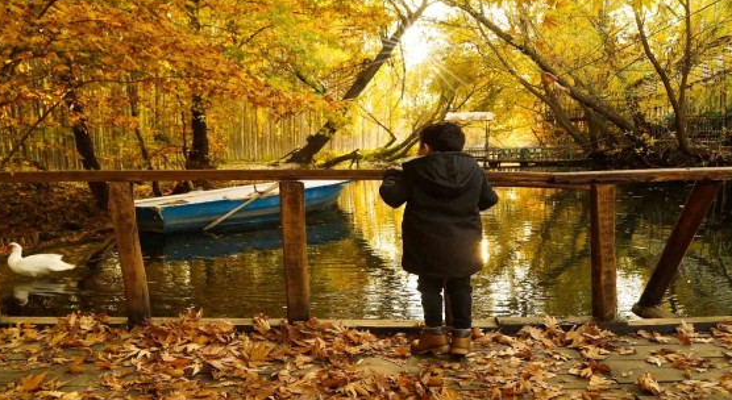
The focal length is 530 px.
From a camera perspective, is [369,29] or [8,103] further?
[369,29]

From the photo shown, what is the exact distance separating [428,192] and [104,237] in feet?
36.8

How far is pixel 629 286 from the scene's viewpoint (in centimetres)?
893

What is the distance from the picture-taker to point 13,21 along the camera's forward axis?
6.06m

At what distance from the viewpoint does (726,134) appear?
660 inches

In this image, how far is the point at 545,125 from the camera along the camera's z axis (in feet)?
125

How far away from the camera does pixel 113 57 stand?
766 centimetres

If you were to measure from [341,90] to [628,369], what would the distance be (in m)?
15.5

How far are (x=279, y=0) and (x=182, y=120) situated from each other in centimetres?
746

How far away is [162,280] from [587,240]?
9.72 meters

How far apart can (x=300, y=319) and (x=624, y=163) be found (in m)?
23.1

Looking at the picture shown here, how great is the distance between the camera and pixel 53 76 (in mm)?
9150

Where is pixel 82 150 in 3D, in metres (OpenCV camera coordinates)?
(-7.32, -1.27, 13.73)

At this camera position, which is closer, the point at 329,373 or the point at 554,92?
the point at 329,373

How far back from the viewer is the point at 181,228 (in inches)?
519

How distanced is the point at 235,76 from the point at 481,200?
6558 mm

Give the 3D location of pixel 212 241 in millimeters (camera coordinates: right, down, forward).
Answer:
(-3775, 1023, 13057)

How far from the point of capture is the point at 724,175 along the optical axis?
4.09 meters

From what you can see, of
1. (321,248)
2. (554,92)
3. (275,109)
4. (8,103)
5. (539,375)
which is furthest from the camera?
(554,92)

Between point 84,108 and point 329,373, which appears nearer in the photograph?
point 329,373

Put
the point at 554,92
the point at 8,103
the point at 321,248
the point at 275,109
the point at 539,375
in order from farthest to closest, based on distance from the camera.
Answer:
the point at 554,92 → the point at 321,248 → the point at 275,109 → the point at 8,103 → the point at 539,375

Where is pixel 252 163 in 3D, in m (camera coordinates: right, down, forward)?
(-4.71, -1.49, 22.01)

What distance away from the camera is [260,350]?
12.2ft
